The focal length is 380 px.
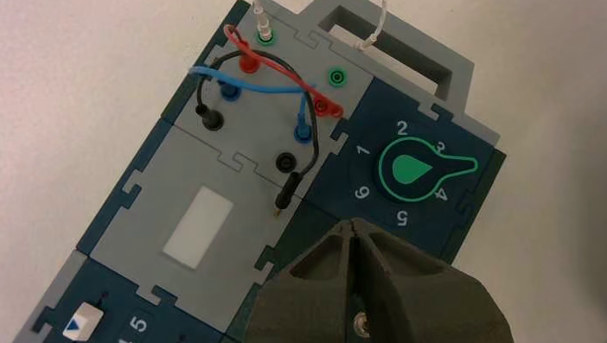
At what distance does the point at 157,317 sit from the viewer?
24.3cm

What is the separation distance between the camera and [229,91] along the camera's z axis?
0.252 m

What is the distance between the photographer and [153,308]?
0.800 feet

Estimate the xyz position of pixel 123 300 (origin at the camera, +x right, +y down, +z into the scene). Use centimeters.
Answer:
(-11.4, 8.2, 24.4)

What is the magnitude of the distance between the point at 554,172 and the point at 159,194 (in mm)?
347

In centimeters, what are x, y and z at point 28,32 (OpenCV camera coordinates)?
(-24.5, -12.5, 34.7)

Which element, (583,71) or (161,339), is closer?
(161,339)

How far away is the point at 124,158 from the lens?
0.339 meters

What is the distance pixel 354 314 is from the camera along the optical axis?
0.806ft

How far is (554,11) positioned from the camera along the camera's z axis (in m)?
0.356

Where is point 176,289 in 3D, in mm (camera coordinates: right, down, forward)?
(-81, 76, 245)

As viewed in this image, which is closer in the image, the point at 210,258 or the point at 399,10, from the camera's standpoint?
the point at 210,258

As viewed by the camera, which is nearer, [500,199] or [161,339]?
[161,339]

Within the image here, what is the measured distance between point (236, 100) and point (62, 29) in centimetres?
21.0

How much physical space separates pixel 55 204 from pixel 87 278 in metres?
0.124

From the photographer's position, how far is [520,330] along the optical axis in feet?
1.089

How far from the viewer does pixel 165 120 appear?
0.255 metres

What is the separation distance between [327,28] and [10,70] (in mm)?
284

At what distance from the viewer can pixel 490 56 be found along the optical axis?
0.351 meters

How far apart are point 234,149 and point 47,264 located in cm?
20.9

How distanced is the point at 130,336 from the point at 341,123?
193 millimetres
